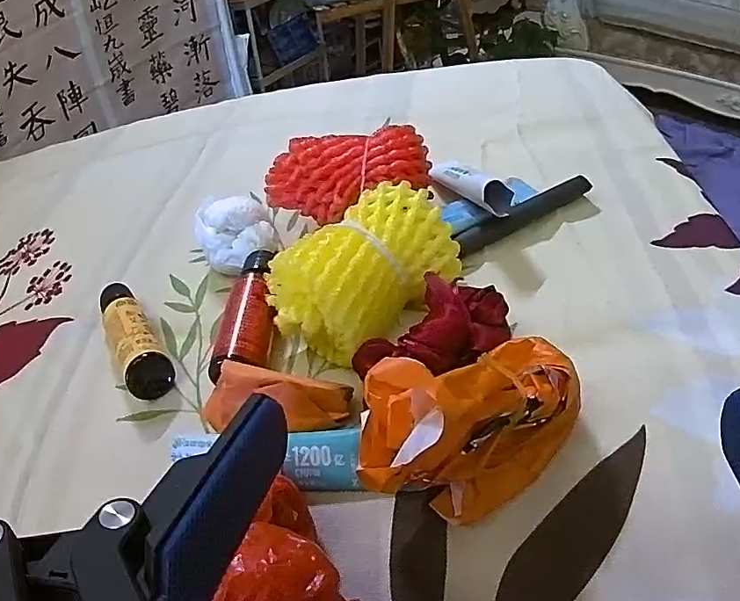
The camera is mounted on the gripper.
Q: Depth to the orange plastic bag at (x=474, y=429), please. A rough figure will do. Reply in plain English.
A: The camera is 129 mm from the orange plastic bag at (x=474, y=429).
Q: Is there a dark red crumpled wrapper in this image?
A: Yes
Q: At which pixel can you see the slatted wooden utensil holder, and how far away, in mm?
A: There isn't a slatted wooden utensil holder in this view.
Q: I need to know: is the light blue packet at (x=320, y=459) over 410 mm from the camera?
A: No
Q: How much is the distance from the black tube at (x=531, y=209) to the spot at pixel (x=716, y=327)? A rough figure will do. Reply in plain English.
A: Close to 100 mm.
